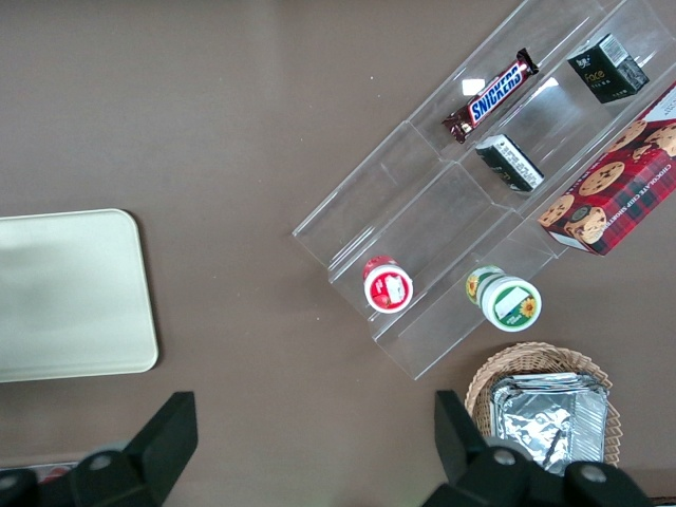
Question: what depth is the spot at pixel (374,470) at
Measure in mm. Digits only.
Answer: 665

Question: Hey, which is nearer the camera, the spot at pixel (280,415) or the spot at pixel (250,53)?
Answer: spot at pixel (250,53)

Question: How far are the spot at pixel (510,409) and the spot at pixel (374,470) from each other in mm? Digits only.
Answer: 235

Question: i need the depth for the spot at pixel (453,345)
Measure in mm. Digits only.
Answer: 559

